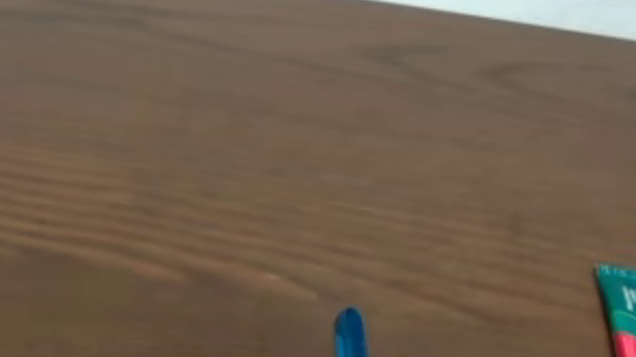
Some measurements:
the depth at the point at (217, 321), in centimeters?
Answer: 31.3 cm
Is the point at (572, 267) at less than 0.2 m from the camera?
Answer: nope
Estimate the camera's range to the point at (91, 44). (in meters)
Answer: 0.503 m
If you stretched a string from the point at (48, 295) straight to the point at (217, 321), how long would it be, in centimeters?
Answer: 7.4 cm
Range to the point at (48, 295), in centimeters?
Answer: 32.1 cm
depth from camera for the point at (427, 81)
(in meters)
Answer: 0.493 m
